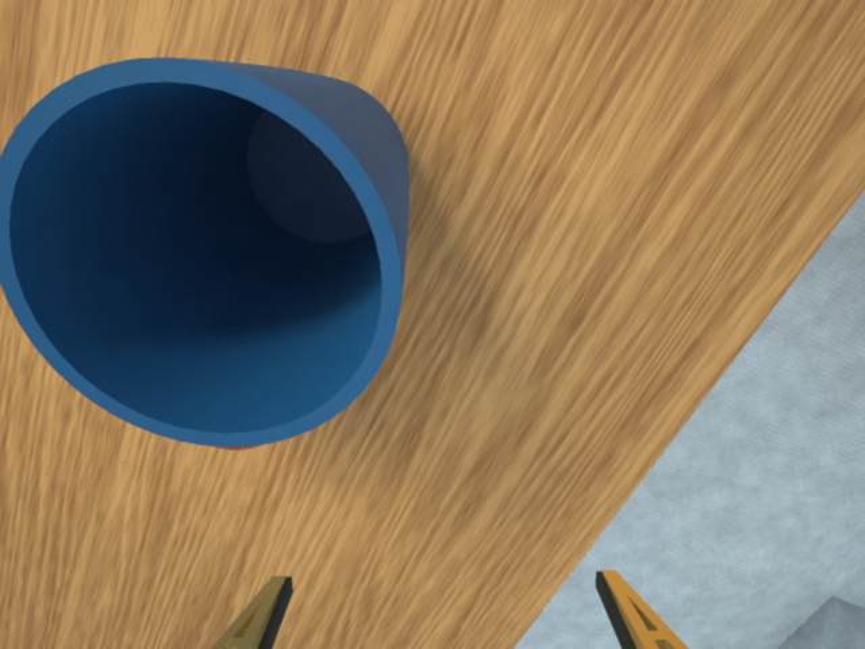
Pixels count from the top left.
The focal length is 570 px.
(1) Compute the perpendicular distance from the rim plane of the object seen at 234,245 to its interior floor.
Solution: 0.166 meters
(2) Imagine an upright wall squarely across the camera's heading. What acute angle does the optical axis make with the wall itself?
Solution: 25 degrees
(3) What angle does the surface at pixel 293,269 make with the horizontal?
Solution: 87 degrees
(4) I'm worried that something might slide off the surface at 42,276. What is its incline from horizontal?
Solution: 89 degrees
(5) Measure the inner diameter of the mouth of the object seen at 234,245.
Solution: 0.093 meters
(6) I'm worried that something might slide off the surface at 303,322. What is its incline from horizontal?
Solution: 88 degrees
